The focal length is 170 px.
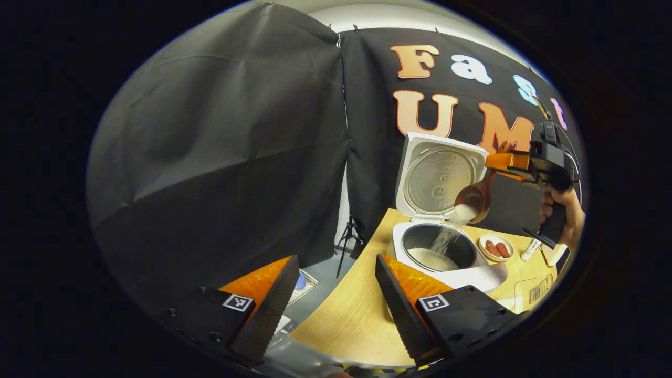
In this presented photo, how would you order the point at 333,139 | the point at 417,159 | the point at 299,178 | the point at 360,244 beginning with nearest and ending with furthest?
the point at 417,159
the point at 299,178
the point at 333,139
the point at 360,244

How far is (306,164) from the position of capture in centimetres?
69.5

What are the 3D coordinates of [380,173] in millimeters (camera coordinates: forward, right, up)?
(981, 271, 132)

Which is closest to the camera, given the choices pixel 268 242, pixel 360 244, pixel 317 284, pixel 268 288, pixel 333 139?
pixel 268 288

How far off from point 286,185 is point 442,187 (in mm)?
518

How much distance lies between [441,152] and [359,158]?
0.700 metres

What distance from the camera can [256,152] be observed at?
43.6 centimetres

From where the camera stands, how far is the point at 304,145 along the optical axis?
0.650 meters

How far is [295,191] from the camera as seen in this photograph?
2.199 ft

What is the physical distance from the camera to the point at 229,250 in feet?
1.375

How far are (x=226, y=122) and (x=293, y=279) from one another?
418 mm

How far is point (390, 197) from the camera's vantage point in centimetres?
100.4

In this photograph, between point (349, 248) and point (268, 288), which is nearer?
point (268, 288)

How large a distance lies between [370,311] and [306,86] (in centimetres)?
86.1

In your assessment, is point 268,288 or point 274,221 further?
point 274,221

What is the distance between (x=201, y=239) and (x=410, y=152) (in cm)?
57.7

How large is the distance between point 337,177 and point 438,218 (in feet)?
2.224

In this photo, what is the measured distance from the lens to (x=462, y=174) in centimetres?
33.0

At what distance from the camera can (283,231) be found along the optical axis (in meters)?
0.661

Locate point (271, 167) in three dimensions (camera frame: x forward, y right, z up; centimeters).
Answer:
(51.4, -21.0, 9.5)

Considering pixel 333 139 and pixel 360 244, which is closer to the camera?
pixel 333 139

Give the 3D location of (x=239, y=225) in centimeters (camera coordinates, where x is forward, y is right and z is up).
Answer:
(44.4, -29.4, -11.4)

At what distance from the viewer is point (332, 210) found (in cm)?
109.6
